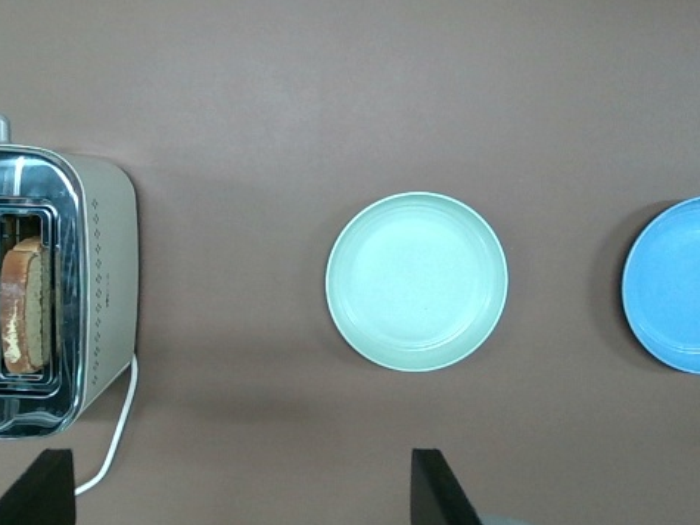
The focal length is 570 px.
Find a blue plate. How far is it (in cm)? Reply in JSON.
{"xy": [696, 283], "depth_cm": 63.5}
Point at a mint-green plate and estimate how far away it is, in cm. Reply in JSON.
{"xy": [416, 280], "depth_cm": 64.0}
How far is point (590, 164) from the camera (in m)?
0.630
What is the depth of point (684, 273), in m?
0.635
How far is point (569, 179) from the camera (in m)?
0.631
